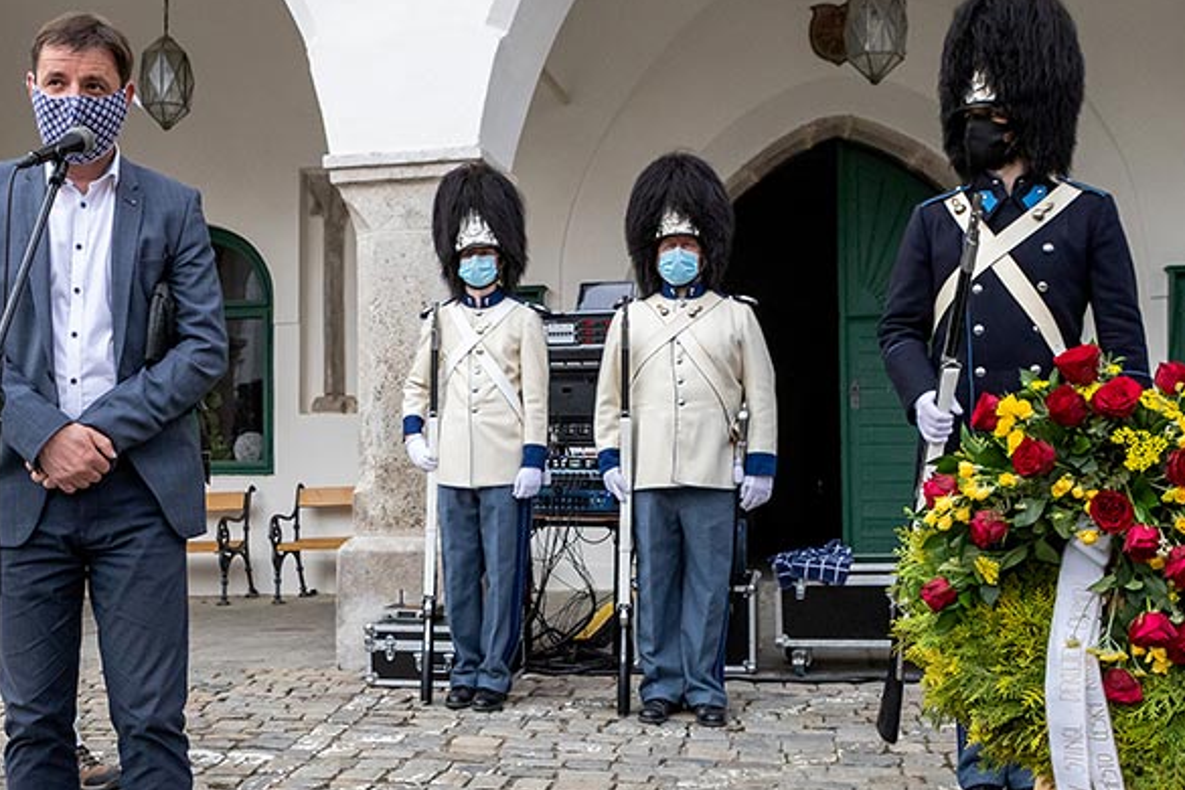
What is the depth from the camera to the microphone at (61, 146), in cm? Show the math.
Edges: (19, 168), (93, 134)
Real size across the line of sight: about 15.0 cm
Size in the image = sqrt((93 - 19)^2 + (168 - 134)^2) = 81 px
Focal length: about 1520 px
Distance = focal length * real size / size in the image = 1520 * 15.0 / 81 = 281.5 cm
